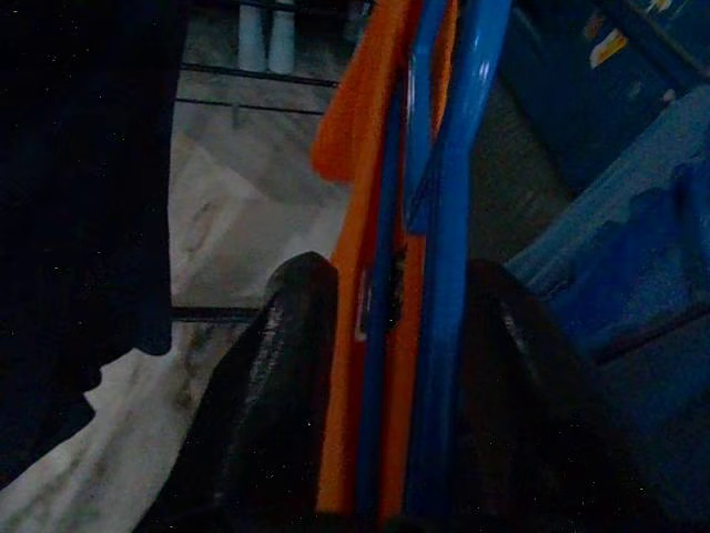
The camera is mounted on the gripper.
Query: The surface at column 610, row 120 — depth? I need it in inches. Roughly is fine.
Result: approx. 21 inches
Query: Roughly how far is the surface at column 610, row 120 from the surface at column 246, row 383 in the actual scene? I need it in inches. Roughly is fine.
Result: approx. 23 inches
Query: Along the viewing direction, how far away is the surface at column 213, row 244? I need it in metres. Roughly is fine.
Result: approx. 0.90 metres
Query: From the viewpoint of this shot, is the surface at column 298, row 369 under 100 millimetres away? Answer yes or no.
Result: yes
